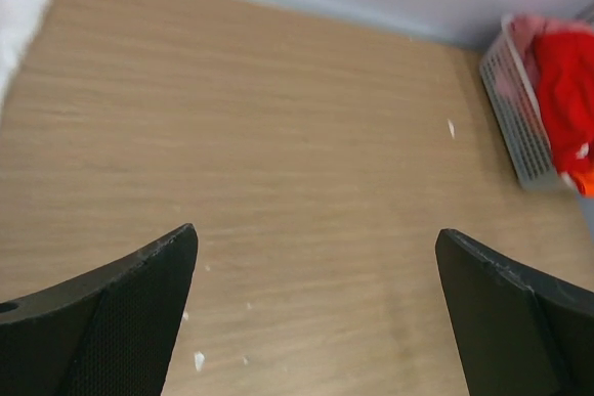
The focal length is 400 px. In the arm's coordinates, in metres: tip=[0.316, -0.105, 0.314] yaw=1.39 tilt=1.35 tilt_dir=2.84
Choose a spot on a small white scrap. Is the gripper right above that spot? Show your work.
Small white scrap: at (199, 358)
Going straight down, the gripper lands at: (182, 321)
Gap right in the image ≈ 0.020 m
Gap up in the image ≈ -0.033 m
Image right, in the arm's axes = (cos(yaw), sin(yaw)) = (cos(1.39), sin(1.39)) = (0.180, 0.984)
Image up, in the arm's axes = (-sin(yaw), cos(yaw)) = (-0.984, 0.180)
Move = gap right × image right + gap up × image up = 0.020 × (0.180, 0.984) + (-0.033) × (-0.984, 0.180) = (0.036, 0.014) m
New position = tip + move = (0.316, -0.105) + (0.036, 0.014) = (0.352, -0.091) m
Distance to move = √(0.036² + 0.014²) = 0.039 m
Lined up (within 0.02 m)? 0.039 ≥ 0.02, so no
